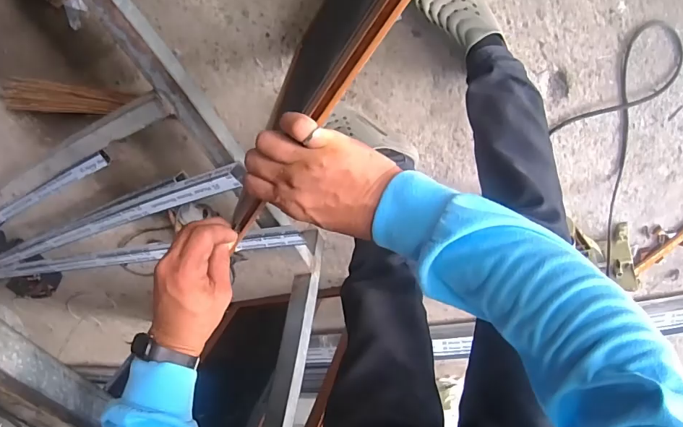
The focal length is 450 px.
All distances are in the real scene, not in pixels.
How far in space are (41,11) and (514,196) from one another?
3.376 feet

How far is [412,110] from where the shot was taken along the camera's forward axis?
3.137ft

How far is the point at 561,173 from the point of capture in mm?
1006

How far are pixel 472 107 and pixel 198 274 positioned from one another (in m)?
0.530

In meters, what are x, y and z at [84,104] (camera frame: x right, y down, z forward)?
(-0.619, -0.298, 0.958)

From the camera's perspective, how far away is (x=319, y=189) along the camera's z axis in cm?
36.1

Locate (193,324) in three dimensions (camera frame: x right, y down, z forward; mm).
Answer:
(-143, 108, 406)

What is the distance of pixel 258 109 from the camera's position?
3.213 feet

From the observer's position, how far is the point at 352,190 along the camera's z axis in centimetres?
36.4

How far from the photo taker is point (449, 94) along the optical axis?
913 mm

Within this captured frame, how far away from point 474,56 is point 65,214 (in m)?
1.340

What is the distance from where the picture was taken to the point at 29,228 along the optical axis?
1.349 metres

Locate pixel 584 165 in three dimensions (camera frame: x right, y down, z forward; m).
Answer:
(0.611, -0.137, 0.983)

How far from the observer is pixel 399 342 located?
0.593 metres

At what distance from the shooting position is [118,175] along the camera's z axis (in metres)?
1.198

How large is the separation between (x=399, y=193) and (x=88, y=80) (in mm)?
914
